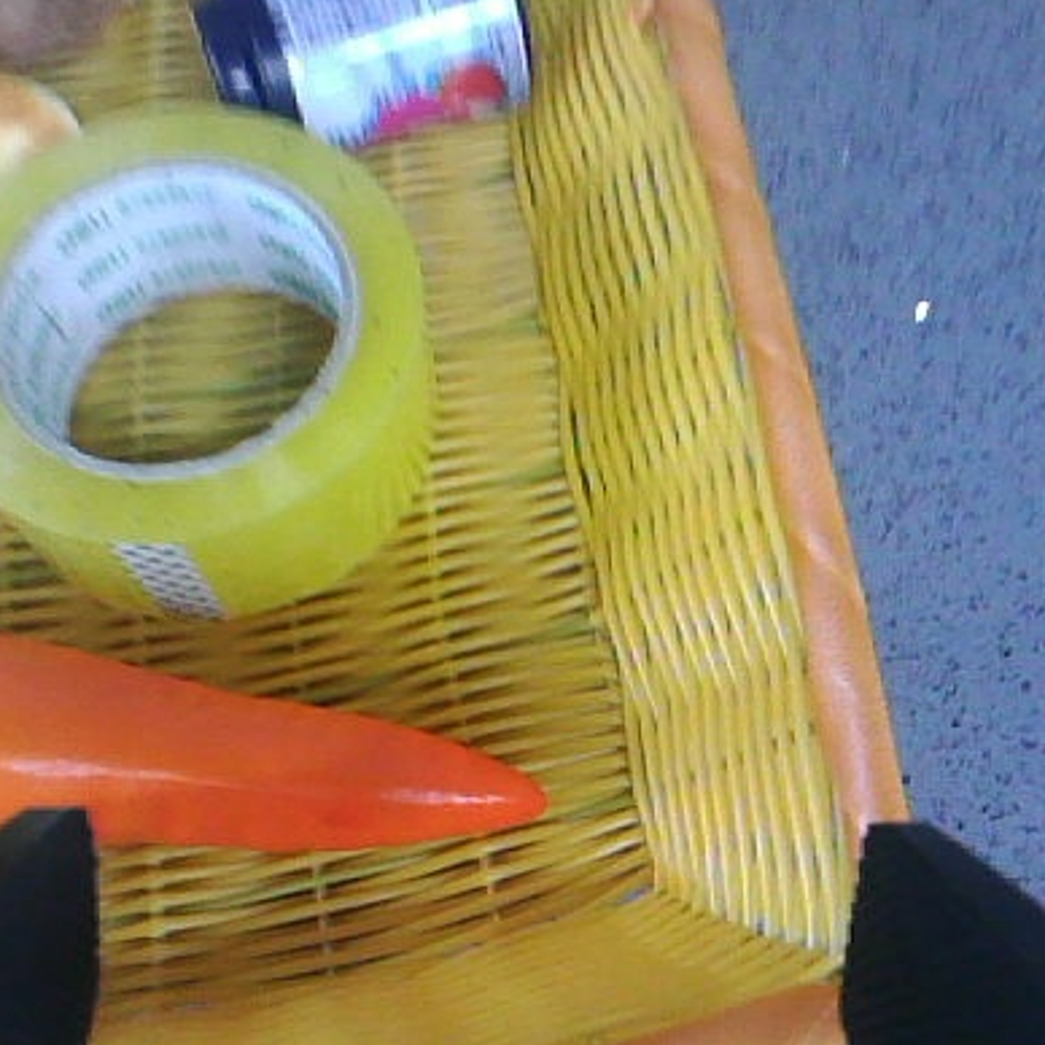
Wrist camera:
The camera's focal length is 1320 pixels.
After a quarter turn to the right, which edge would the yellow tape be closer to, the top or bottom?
top
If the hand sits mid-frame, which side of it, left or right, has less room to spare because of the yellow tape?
left
